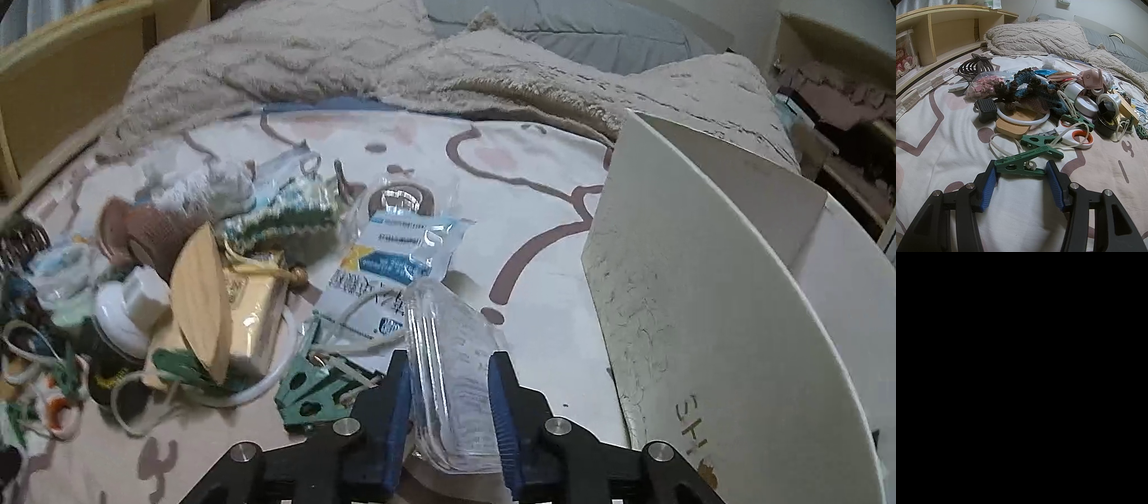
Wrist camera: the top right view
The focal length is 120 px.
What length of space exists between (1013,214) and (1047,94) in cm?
14.8

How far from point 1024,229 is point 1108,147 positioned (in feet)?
0.528

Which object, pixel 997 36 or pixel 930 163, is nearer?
pixel 930 163

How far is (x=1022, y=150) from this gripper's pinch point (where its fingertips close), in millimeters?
16

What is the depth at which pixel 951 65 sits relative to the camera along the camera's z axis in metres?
0.381

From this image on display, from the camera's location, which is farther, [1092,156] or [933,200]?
[1092,156]

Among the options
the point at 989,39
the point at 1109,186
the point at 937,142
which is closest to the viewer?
the point at 1109,186

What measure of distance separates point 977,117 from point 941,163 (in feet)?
0.271

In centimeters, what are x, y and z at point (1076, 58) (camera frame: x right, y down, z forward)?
(29.7, -37.6, 53.2)

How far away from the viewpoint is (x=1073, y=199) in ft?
0.207

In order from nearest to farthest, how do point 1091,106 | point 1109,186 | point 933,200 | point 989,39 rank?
1. point 933,200
2. point 1109,186
3. point 1091,106
4. point 989,39

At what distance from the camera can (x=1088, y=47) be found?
22.27 inches

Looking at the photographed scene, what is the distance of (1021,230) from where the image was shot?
7.1 centimetres

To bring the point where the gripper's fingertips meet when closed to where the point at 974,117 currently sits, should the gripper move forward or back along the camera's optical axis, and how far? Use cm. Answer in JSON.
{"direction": "forward", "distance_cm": 3.4}

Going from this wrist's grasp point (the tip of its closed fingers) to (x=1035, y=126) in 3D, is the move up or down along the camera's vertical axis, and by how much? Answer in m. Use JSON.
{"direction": "up", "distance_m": 0.042}

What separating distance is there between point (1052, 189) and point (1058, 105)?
116 millimetres

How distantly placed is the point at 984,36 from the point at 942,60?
0.320 m

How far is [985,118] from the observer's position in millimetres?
152

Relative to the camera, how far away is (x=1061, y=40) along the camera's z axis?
50.7cm

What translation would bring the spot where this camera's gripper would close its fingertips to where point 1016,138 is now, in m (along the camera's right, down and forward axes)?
(-0.006, -0.027, 0.015)

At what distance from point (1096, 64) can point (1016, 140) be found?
0.585 metres

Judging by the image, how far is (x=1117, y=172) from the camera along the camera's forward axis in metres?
0.114

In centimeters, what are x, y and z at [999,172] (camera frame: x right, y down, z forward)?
(-2.3, 4.6, 11.2)

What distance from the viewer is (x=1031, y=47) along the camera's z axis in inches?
17.61

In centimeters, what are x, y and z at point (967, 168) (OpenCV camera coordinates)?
(-5.7, 4.3, 11.0)

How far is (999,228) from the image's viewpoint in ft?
0.234
